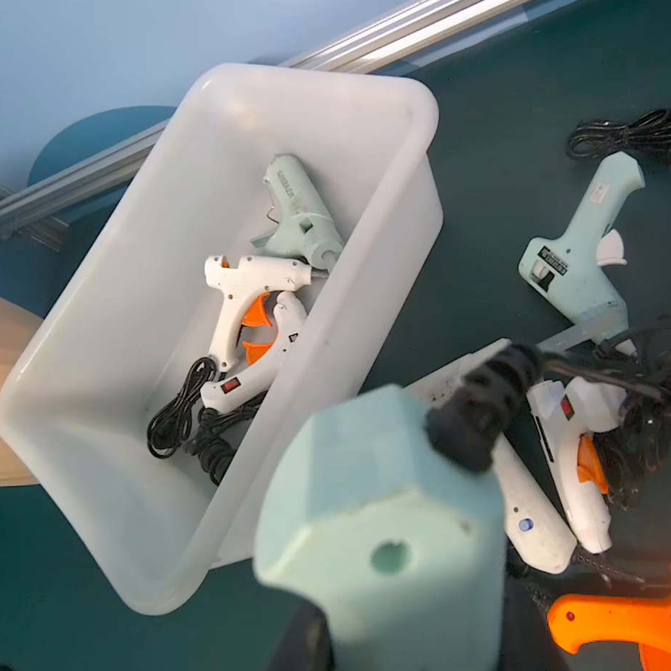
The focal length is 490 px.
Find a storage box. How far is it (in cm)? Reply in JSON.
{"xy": [118, 343], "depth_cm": 50.6}
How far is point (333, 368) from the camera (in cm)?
37.0
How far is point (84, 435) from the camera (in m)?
0.47
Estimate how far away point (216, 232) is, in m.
0.55
